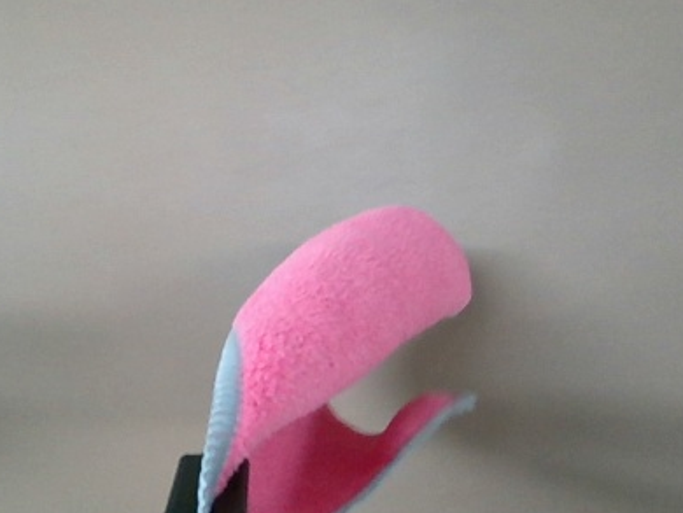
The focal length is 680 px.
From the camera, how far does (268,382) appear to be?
0.168 meters

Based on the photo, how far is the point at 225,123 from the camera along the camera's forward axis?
510 millimetres

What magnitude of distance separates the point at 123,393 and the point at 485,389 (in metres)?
0.280

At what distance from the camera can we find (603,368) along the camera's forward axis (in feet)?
1.496

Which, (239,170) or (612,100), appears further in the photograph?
(239,170)

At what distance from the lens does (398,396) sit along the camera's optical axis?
0.482 meters

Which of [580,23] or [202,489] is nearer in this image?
[202,489]

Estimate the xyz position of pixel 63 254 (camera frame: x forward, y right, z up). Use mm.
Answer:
(543, -231, 1)

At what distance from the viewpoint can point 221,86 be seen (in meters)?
0.510

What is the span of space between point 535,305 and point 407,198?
0.110m

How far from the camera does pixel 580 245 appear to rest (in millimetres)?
458

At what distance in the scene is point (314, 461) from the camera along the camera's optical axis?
19.6 cm

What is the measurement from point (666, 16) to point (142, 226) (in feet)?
1.280

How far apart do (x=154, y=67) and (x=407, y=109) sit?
203 millimetres

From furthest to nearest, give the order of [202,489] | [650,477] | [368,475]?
[650,477] > [368,475] > [202,489]

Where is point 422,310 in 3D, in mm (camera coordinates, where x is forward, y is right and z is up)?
(286, 33, -22)

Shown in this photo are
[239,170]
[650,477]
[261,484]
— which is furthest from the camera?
[239,170]

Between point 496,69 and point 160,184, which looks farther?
point 160,184

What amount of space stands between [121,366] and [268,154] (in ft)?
0.682

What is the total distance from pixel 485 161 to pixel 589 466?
20.9cm

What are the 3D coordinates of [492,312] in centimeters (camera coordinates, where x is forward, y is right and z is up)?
(46.9, 10.0, -3.8)

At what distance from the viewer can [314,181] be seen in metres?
0.495

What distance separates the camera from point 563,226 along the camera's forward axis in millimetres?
459
